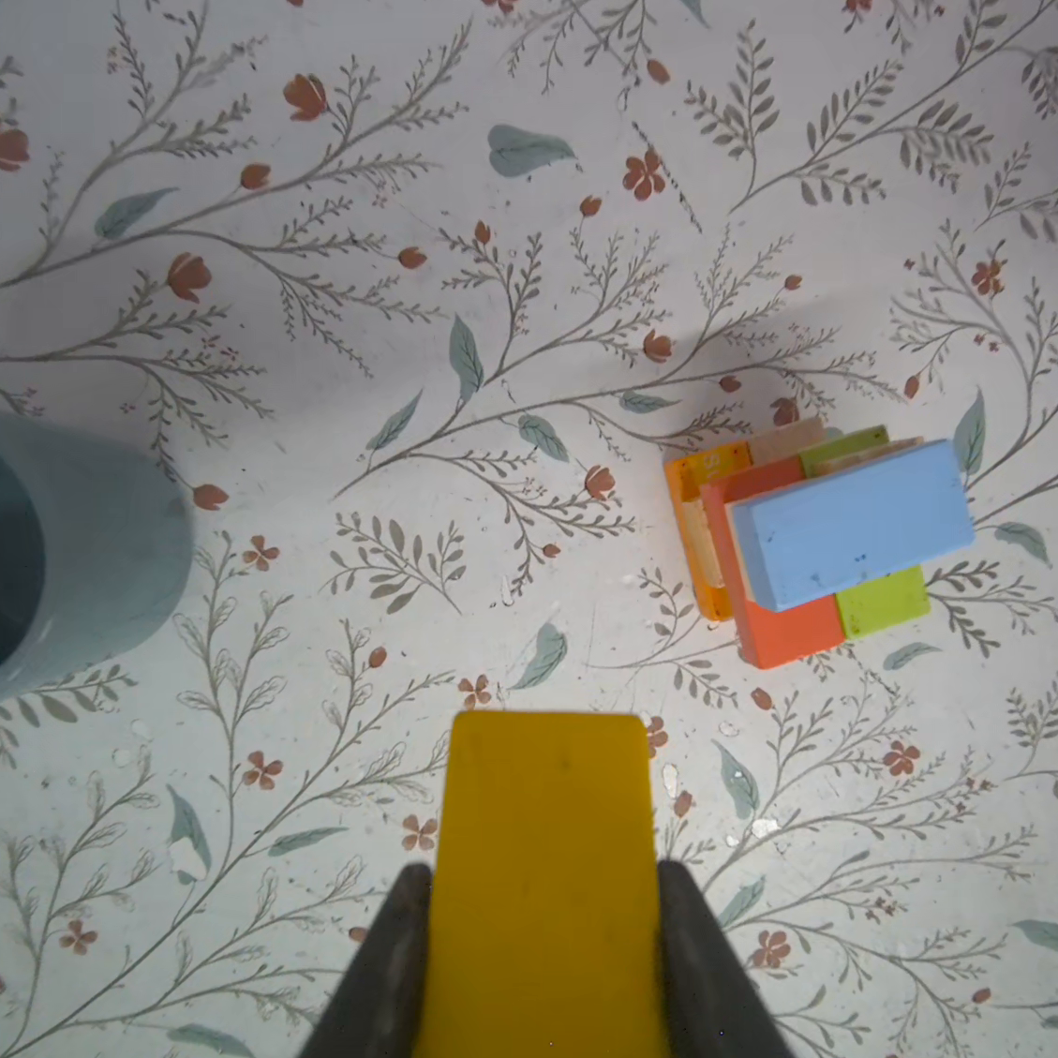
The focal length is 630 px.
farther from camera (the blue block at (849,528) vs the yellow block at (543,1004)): The blue block
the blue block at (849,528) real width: 0.03 m
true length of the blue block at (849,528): 0.06 m
